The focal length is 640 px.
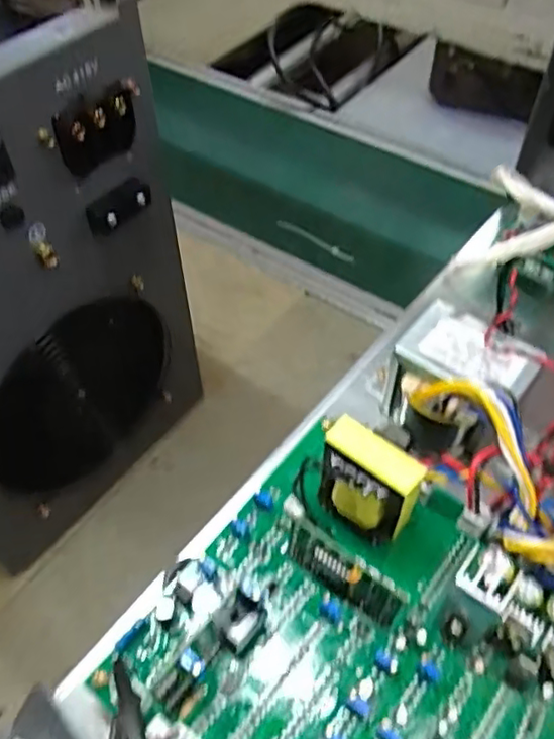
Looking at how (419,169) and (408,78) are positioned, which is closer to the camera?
(419,169)

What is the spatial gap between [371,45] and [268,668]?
53.26 inches

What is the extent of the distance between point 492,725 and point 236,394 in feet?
1.685

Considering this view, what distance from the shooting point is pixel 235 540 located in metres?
0.317

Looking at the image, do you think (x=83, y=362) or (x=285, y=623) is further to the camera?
(x=83, y=362)

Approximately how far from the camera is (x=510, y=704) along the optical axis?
0.270m

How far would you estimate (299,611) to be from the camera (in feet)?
0.973

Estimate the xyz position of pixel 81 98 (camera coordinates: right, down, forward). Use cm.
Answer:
(-12.7, -17.6, 41.9)

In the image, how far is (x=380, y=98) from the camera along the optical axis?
121.2 cm

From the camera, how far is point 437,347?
347 millimetres

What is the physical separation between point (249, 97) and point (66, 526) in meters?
0.819

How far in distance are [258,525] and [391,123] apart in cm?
106.6

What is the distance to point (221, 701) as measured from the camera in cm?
27.4

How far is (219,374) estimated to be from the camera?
0.777 meters

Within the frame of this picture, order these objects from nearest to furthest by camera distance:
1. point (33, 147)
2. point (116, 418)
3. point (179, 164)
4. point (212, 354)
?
1. point (33, 147)
2. point (116, 418)
3. point (212, 354)
4. point (179, 164)

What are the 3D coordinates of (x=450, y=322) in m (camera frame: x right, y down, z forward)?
(0.097, -0.026, 0.360)

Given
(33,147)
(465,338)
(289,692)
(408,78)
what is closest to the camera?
(289,692)

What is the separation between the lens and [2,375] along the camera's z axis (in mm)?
498

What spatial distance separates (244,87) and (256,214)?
303 mm

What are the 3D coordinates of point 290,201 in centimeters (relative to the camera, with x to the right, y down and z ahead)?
(2.0, -25.1, 96.4)

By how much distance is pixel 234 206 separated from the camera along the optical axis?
3.206 ft

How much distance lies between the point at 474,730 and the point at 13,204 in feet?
1.276

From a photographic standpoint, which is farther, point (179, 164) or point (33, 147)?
point (179, 164)
